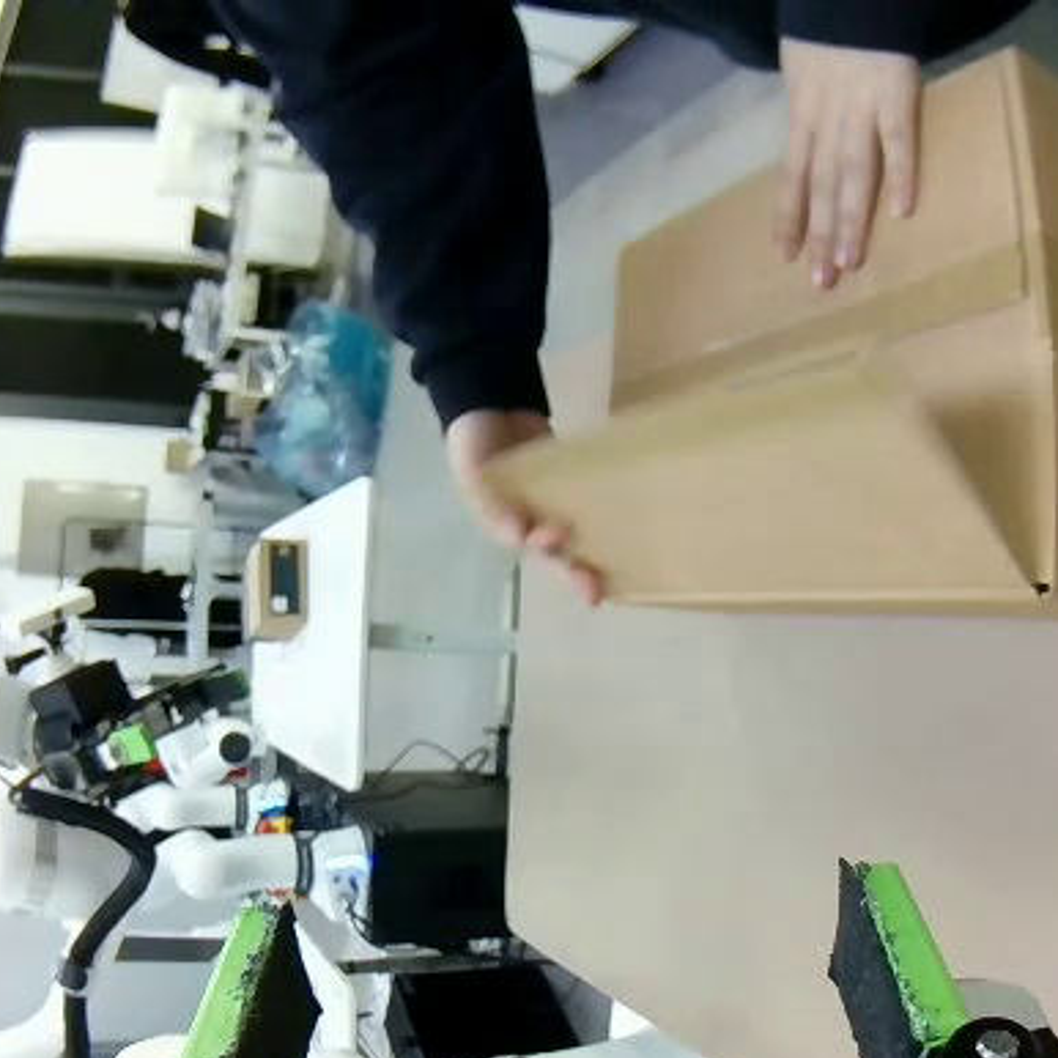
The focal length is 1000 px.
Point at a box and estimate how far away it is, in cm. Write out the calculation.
Position in the image: (280, 560)
Edge pixels: (276, 541), (276, 640)
Apparent span = 640 - 541 = 99 px
True span ≈ 20.7 cm
Distance from the camera = focal length * true span / apparent span = 1000 * 20.7 / 99 = 209.1 cm
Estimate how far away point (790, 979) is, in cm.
62.6
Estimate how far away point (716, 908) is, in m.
0.706
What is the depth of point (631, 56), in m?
2.393
